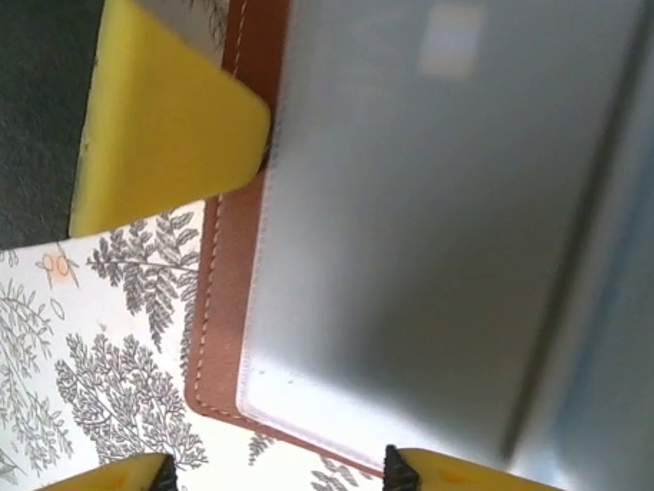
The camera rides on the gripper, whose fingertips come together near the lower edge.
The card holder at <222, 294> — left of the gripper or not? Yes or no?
yes
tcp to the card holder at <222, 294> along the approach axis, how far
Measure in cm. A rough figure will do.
5 centimetres
